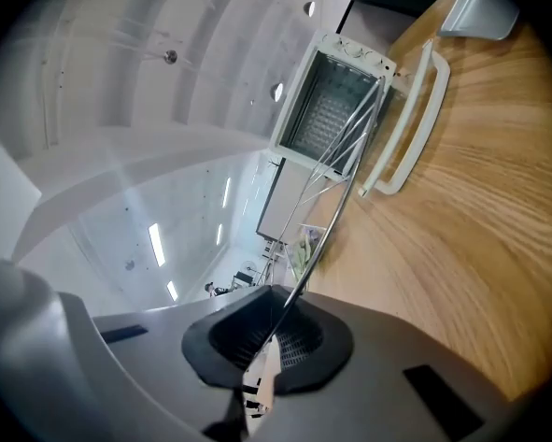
I'd like the distance from the camera to the surface at (292, 190). (Unit: m) Just the number.
=> 0.74
Can you tell how far the surface at (254, 185) is from the camera (m)? Just the number.
=> 5.44
Distance, the surface at (292, 190) to the surface at (205, 191) (m)? Just the number.
=> 4.91
closest to cam between the surface at (381, 309) and the surface at (205, 191)?
=> surface at (381, 309)
Give me the depth of the surface at (389, 189). (Unit: m) Just the number.
=> 0.18
In this picture, how far from the camera is the surface at (193, 111) (m)? Just the number.
=> 2.47
Depth to the surface at (192, 113), please. (Unit: m) Just the number.
=> 2.48
